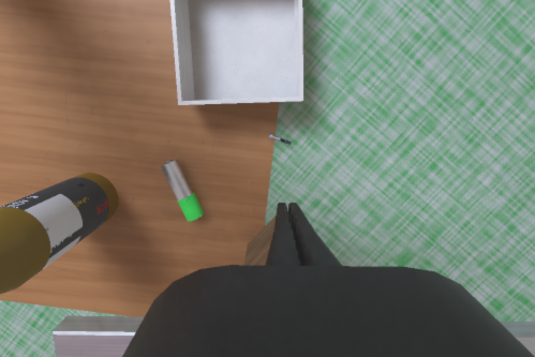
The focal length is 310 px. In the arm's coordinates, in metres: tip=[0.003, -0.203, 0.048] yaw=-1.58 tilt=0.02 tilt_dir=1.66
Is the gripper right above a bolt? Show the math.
Bolt: pixel (279, 138)
Spot straight below the gripper: (282, 169)
Error right in the picture ≈ -0.002 m
Error up in the picture ≈ 0.026 m
Picture right, in the arm's axes = (cos(yaw), sin(yaw)) = (cos(-1.58), sin(-1.58)) = (-0.009, -1.000)
Picture up, in the arm's axes = (-sin(yaw), cos(yaw)) = (1.000, -0.009)
Move = error right × picture right + error up × picture up = -0.002 × (-0.009, -1.000) + 0.026 × (1.000, -0.009) = (0.026, 0.002) m
New position = tip + move = (0.003, -0.203) + (0.026, 0.002) = (0.029, -0.201) m
Length of the move = √(0.026² + 0.002²) = 0.026 m
Lined up (within 0.02 m)? 0.026 ≥ 0.02, so no
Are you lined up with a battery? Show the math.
Battery: pixel (182, 190)
Spot straight below the gripper: (282, 169)
Error right in the picture ≈ -0.078 m
Error up in the picture ≈ -0.014 m
Picture right, in the arm's axes = (cos(yaw), sin(yaw)) = (cos(-1.58), sin(-1.58)) = (-0.009, -1.000)
Picture up, in the arm's axes = (-sin(yaw), cos(yaw)) = (1.000, -0.009)
Move = error right × picture right + error up × picture up = -0.078 × (-0.009, -1.000) + (-0.014) × (1.000, -0.009) = (-0.013, 0.078) m
New position = tip + move = (0.003, -0.203) + (-0.013, 0.078) = (-0.010, -0.125) m
Length of the move = √((-0.013)² + 0.078²) = 0.079 m
Lined up (within 0.02 m)? 0.079 ≥ 0.02, so no
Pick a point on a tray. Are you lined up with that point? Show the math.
Tray: pixel (237, 27)
Spot straight below the gripper: (282, 169)
Error right in the picture ≈ -0.034 m
Error up in the picture ≈ 0.110 m
Picture right, in the arm's axes = (cos(yaw), sin(yaw)) = (cos(-1.58), sin(-1.58)) = (-0.009, -1.000)
Picture up, in the arm's axes = (-sin(yaw), cos(yaw)) = (1.000, -0.009)
Move = error right × picture right + error up × picture up = -0.034 × (-0.009, -1.000) + 0.110 × (1.000, -0.009) = (0.110, 0.033) m
New position = tip + move = (0.003, -0.203) + (0.110, 0.033) = (0.113, -0.170) m
Length of the move = √(0.110² + 0.033²) = 0.115 m
Lined up (within 0.02 m)? 0.115 ≥ 0.02, so no
